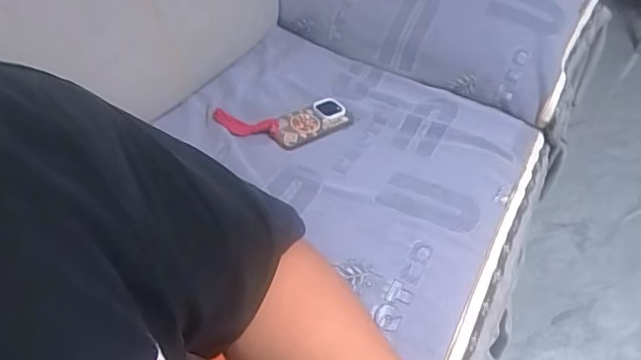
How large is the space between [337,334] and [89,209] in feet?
0.585

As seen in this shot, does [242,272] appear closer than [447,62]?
Yes

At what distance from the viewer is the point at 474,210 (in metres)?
0.825

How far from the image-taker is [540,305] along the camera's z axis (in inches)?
48.39

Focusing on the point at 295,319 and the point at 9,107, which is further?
the point at 295,319

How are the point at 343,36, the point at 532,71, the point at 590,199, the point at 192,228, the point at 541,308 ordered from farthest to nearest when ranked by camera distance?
the point at 590,199 → the point at 541,308 → the point at 343,36 → the point at 532,71 → the point at 192,228

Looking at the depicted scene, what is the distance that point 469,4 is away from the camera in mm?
1026

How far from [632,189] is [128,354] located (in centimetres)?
166.8

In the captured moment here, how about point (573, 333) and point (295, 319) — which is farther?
point (573, 333)

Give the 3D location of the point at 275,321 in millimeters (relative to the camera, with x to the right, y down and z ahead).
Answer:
(-29, 90, 348)

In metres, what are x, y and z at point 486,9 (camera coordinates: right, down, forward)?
(0.310, -0.318, 1.023)

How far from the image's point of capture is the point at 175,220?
0.282 m

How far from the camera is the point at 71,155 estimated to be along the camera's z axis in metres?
0.226

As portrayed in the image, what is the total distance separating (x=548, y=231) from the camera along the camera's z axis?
1398mm

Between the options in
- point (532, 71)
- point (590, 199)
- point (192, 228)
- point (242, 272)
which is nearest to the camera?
point (192, 228)

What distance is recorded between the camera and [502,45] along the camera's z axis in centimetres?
101.4

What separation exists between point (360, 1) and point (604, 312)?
34.75 inches

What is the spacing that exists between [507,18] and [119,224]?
949mm

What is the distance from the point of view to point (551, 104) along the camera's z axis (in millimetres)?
974

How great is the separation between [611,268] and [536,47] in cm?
66.1

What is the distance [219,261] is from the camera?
0.314 m

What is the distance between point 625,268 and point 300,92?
0.951 m

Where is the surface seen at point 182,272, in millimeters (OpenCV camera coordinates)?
(-71, 48, 283)
